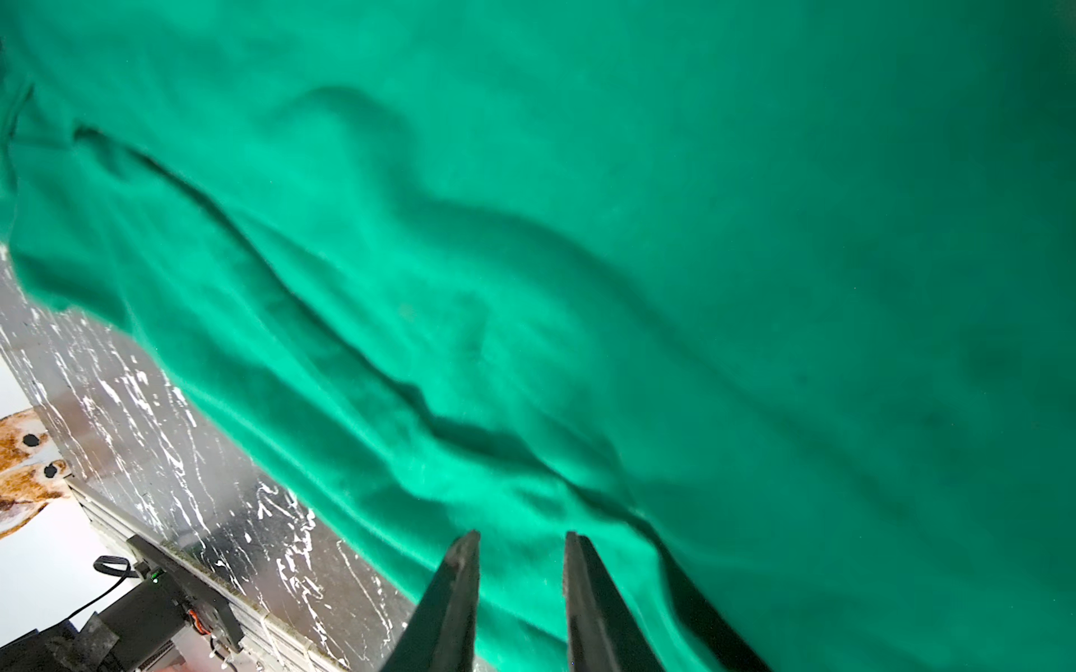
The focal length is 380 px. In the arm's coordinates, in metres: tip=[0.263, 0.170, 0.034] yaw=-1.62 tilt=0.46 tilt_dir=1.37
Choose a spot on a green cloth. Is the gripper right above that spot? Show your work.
Green cloth: at (603, 269)
Going straight down, the gripper lands at: (561, 485)
Gap right in the picture ≈ 0.010 m
Gap up in the picture ≈ 0.066 m
Picture right, in the arm's axes = (cos(yaw), sin(yaw)) = (cos(-1.62), sin(-1.62)) = (-0.049, -0.999)
Picture up, in the arm's axes = (-sin(yaw), cos(yaw)) = (0.999, -0.049)
Move = gap right · picture right + gap up · picture up = 0.010 · (-0.049, -0.999) + 0.066 · (0.999, -0.049) = (0.065, -0.013) m
Goal = tip + move = (0.263, 0.170) + (0.065, -0.013) = (0.328, 0.157) m
Length of the move = √(0.065² + (-0.013)²) = 0.066 m
Lined up (within 0.02 m)? 0.066 ≥ 0.02, so no
